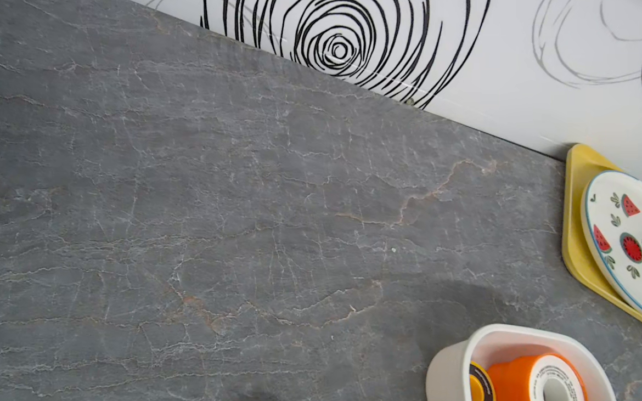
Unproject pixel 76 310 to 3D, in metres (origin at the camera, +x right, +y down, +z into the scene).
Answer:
(-0.182, 0.077, 0.249)

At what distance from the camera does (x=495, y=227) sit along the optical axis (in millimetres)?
467

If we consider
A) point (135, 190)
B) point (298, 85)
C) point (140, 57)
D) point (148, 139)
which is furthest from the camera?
point (298, 85)

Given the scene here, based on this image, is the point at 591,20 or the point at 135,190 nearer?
the point at 135,190

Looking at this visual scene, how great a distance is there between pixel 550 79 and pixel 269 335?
18.13 inches

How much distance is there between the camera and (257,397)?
10.73 inches

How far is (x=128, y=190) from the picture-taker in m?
0.304

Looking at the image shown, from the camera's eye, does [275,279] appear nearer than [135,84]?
Yes

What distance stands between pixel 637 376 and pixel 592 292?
0.326 ft

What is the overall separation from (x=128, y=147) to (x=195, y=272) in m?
0.124

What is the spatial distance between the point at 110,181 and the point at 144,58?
0.136m

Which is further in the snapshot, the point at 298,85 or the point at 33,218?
the point at 298,85

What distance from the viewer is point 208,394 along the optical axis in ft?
0.852

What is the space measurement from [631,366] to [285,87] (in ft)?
1.673

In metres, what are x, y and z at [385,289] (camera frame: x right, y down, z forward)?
(0.062, 0.085, 0.366)

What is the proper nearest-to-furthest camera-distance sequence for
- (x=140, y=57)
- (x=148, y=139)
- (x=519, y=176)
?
(x=148, y=139), (x=140, y=57), (x=519, y=176)

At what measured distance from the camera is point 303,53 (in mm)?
474

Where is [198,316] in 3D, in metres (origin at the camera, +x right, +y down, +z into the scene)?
(-0.100, 0.089, 0.282)

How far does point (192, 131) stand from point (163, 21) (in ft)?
0.432

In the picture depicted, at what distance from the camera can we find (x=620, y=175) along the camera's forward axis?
57.8cm

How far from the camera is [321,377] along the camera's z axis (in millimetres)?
301

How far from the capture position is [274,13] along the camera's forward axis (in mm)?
436

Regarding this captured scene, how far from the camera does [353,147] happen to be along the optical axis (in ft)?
1.414
